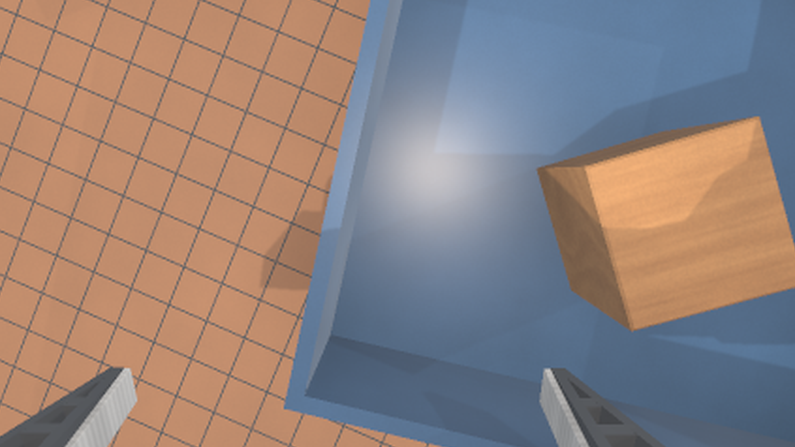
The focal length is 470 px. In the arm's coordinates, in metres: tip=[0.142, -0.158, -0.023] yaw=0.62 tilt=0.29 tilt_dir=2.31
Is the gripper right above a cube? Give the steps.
Cube: at (673, 222)
Spot straight below the gripper: (352, 330)
Offset right in the image ≈ 0.084 m
Offset up in the image ≈ 0.043 m
Image right, in the arm's axes = (cos(yaw), sin(yaw)) = (cos(0.62), sin(0.62)) = (0.814, 0.581)
Image up, in the arm's axes = (-sin(yaw), cos(yaw)) = (-0.581, 0.814)
Move = offset right * image right + offset up * image up = 0.084 * (0.814, 0.581) + 0.043 * (-0.581, 0.814) = (0.043, 0.084) m
Goal = tip + move = (0.142, -0.158) + (0.043, 0.084) = (0.185, -0.074) m
Distance to move = sqrt(0.043^2 + 0.084^2) = 0.094 m
Lined up (within 0.02 m)? 0.094 >= 0.02, so no
